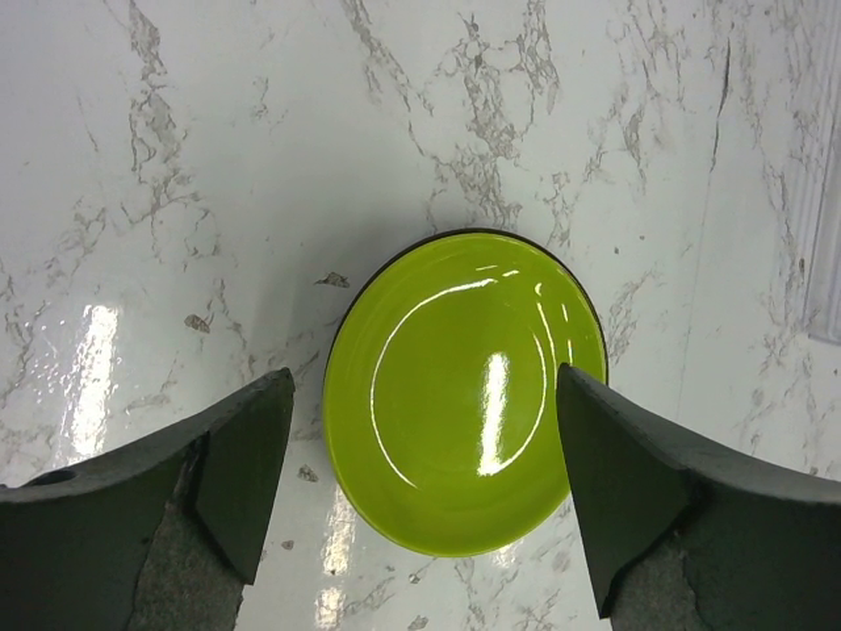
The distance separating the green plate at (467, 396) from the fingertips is 0.119 m.
